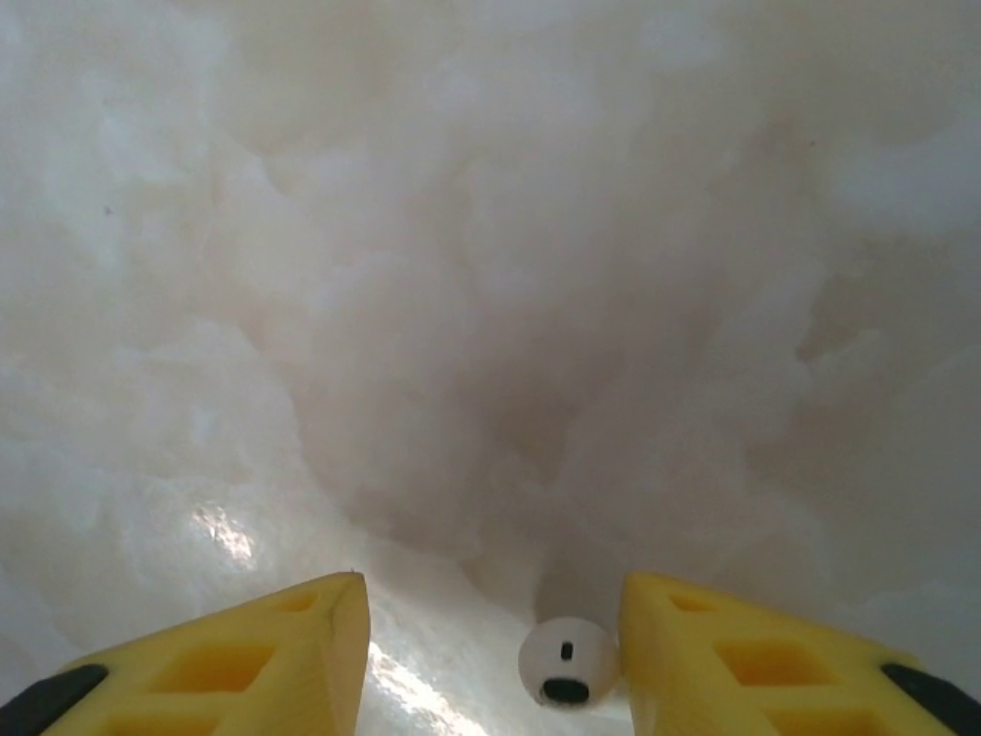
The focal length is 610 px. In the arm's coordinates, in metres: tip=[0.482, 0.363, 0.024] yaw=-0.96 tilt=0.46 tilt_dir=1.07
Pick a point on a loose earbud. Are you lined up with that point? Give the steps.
Loose earbud: at (564, 661)
Spot straight below the gripper: (505, 580)
Gap right in the image ~ 0.011 m
Gap up in the image ~ -0.007 m
Image right, in the arm's axes = (cos(yaw), sin(yaw)) = (cos(-0.96), sin(-0.96)) = (0.574, -0.819)
Image up, in the arm's axes = (-sin(yaw), cos(yaw)) = (0.819, 0.574)
Move = gap right * image right + gap up * image up = 0.011 * (0.574, -0.819) + (-0.007) * (0.819, 0.574) = (0.001, -0.013) m
Target = tip + move = (0.482, 0.363) + (0.001, -0.013) = (0.483, 0.350) m
Length of the move = sqrt(0.001**2 + (-0.013)**2) = 0.013 m
Lined up (within 0.02 m)? 0.013 < 0.02, so yes
